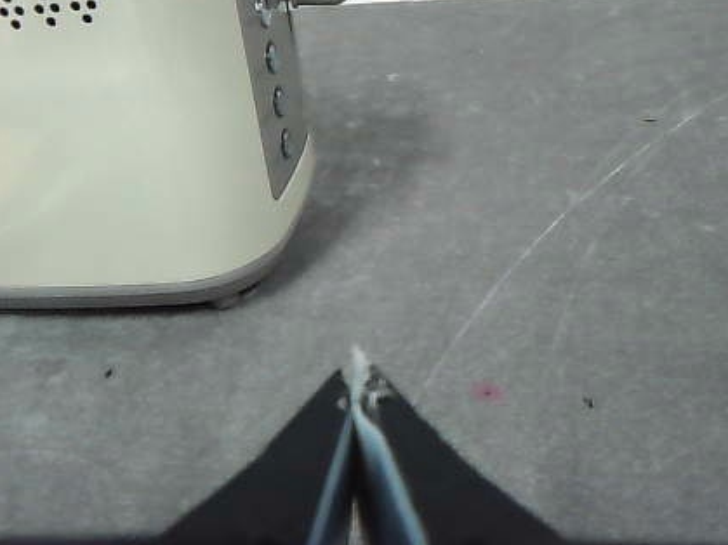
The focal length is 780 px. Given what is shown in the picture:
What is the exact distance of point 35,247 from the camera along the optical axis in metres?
0.342

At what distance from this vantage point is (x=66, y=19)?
0.916 ft

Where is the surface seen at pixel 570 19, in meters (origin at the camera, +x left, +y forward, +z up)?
(-0.176, 0.662, 0.216)

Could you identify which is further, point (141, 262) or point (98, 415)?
point (141, 262)

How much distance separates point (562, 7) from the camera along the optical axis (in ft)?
2.268

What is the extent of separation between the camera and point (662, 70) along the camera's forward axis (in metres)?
0.558

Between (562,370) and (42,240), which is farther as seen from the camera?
(42,240)

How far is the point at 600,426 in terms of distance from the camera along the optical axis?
0.954 ft

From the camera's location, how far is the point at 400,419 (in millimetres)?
110

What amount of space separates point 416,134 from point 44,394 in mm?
282

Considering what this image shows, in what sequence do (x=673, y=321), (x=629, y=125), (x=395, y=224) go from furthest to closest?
(x=629, y=125), (x=395, y=224), (x=673, y=321)

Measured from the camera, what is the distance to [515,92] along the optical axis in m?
0.550

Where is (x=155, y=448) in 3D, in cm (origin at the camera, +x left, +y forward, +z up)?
(7.9, 30.0, -6.7)

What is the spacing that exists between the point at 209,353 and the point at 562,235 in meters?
0.183

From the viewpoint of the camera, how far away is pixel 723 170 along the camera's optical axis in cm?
43.4

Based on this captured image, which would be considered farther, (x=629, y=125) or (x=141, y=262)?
(x=629, y=125)

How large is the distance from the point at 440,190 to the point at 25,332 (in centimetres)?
22.9

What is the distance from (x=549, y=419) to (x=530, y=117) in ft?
0.896

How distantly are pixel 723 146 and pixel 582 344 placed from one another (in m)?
0.204

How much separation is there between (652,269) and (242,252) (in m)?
0.189

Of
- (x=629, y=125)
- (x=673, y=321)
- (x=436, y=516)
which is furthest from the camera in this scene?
(x=629, y=125)

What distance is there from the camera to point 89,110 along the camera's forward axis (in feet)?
0.983

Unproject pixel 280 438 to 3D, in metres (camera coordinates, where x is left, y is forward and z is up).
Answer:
(0.011, 0.103, -0.022)
